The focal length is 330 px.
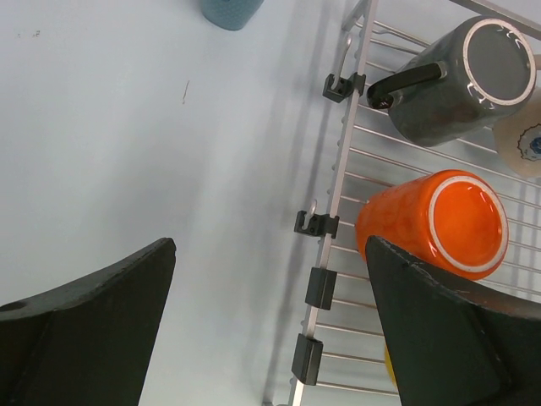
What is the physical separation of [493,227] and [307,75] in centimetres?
23.2

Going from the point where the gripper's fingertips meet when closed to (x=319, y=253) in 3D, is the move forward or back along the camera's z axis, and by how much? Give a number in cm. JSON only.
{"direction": "forward", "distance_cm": 12.3}

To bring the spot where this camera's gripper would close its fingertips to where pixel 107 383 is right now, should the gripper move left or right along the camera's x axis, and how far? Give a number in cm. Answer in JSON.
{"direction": "left", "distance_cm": 4.4}

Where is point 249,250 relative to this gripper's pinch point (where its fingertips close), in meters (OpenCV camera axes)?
(-0.021, 0.026, 0.172)

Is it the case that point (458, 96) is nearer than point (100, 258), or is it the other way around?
point (458, 96)

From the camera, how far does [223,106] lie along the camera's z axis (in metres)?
0.331

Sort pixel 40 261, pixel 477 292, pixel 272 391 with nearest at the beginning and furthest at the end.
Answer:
pixel 477 292 < pixel 40 261 < pixel 272 391

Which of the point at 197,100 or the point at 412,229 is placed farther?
the point at 197,100

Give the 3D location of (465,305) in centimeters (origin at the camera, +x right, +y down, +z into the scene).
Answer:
(4.3, 2.3, 7.4)

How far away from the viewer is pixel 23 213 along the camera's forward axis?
10.96 inches

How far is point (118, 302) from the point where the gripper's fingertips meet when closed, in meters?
0.070

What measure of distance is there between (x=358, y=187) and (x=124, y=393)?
0.989 ft

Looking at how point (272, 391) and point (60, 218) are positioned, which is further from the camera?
point (272, 391)

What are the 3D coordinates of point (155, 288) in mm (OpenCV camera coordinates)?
(-45, 32, 126)

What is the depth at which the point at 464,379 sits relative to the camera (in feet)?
0.245

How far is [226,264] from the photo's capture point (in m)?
0.315

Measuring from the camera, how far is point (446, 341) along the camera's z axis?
0.082 meters

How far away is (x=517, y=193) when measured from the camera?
410 millimetres

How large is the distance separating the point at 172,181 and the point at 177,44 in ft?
0.455

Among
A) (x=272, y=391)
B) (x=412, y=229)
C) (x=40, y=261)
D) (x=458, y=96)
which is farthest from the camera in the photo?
(x=272, y=391)

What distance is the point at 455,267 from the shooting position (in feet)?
0.735

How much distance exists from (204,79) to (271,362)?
28.4 cm

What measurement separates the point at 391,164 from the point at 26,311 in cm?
35.9

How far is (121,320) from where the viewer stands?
98 millimetres

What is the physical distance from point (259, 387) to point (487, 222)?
244 mm

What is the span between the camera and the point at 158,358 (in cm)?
29.2

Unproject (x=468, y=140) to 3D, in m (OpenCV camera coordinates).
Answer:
(0.234, -0.078, 0.393)
